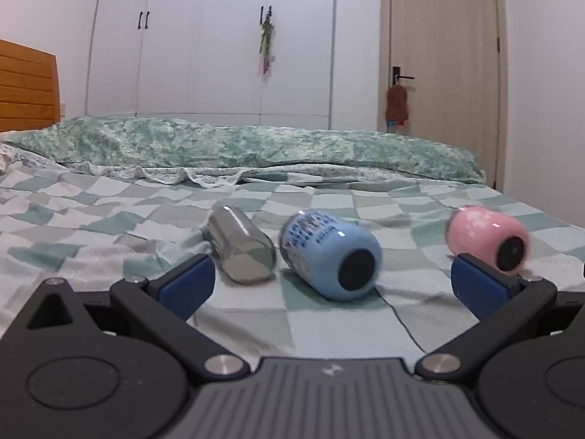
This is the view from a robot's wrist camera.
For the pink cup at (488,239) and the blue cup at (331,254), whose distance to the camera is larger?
pink cup
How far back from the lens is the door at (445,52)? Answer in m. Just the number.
2.296
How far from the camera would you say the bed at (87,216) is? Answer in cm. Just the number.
58.1
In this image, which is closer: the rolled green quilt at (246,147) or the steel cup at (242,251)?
steel cup
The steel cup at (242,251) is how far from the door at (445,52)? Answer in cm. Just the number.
224.1
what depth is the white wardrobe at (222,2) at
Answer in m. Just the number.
2.152
